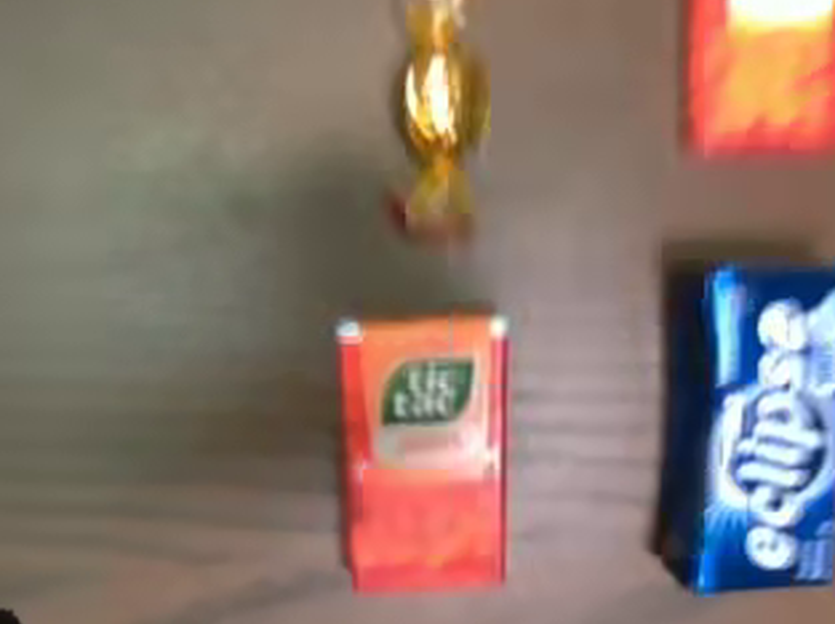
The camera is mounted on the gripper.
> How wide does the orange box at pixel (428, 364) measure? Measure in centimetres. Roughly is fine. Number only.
4
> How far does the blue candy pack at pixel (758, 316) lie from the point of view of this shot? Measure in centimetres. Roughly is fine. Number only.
19
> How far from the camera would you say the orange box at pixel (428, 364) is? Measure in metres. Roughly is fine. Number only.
0.19
